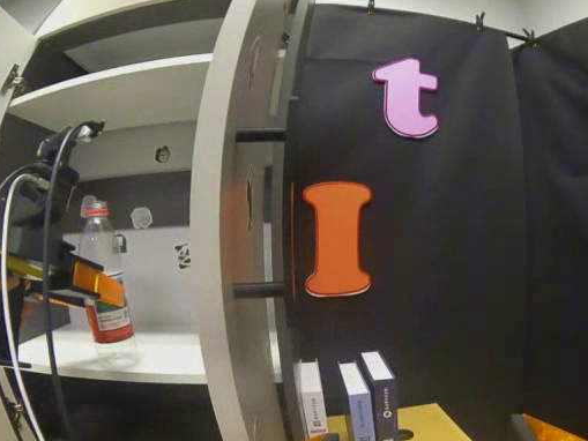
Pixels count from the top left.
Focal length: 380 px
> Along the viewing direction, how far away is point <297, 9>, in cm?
I'd estimate 40.0 cm.
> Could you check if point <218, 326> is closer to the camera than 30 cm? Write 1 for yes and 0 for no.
1
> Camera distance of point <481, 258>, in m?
The camera is 0.888 m from point <481, 258>.
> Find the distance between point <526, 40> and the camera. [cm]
About 95.0 cm.
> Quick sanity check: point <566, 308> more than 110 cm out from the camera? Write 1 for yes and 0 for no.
0
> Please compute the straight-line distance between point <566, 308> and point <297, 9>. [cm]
Roughly 96.0 cm in a straight line.
